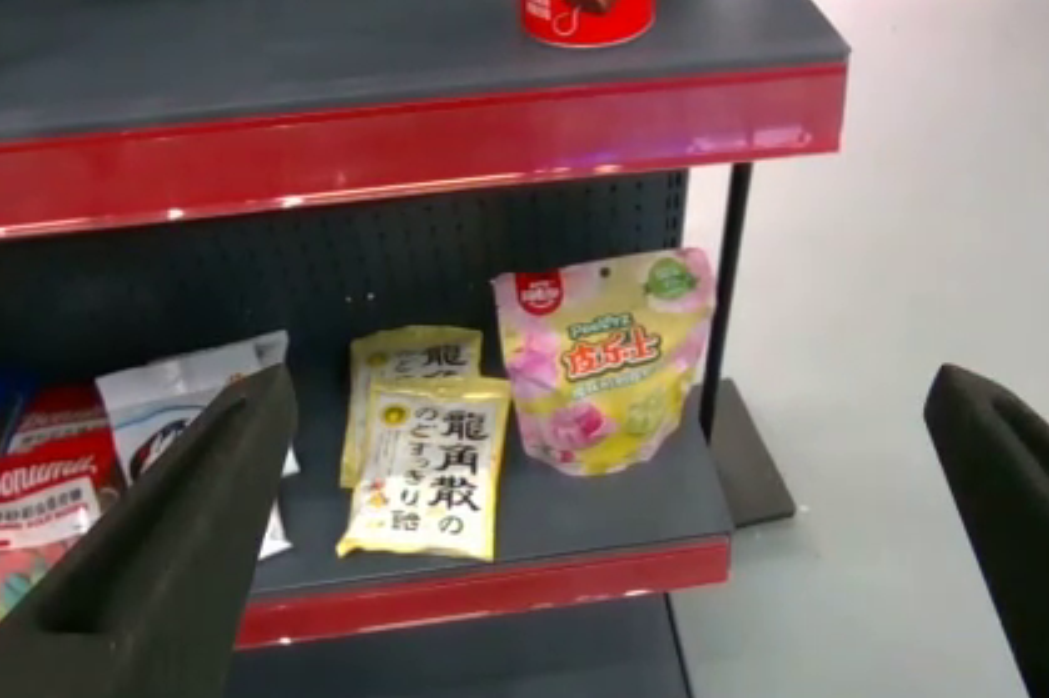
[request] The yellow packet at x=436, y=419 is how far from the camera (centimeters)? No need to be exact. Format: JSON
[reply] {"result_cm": 77}
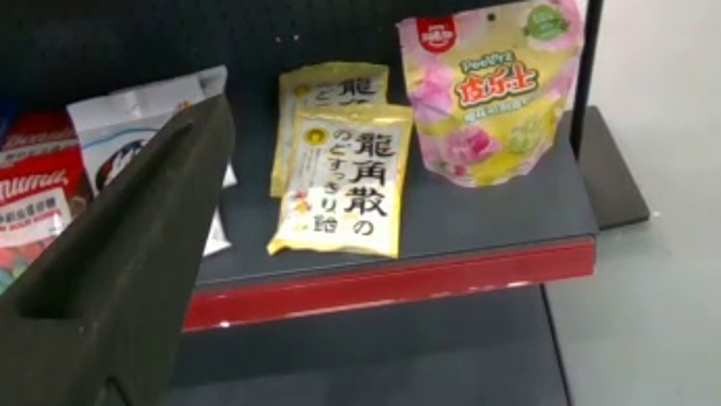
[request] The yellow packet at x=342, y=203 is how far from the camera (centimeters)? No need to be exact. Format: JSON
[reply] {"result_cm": 71}
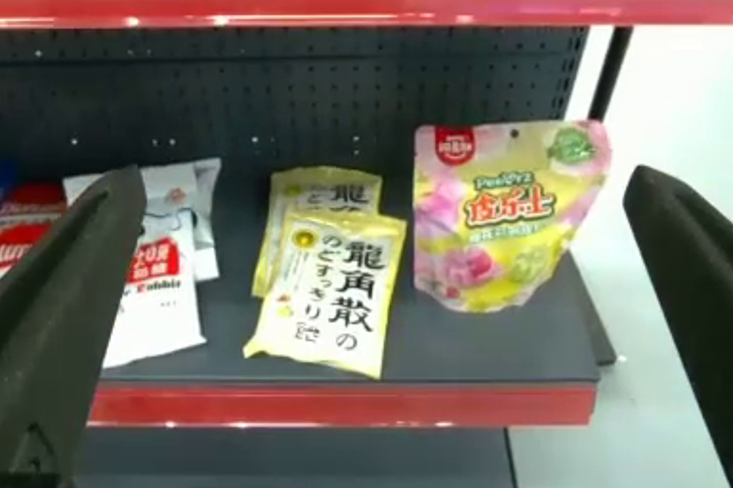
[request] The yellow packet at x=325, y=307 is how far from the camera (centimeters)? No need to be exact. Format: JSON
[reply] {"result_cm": 62}
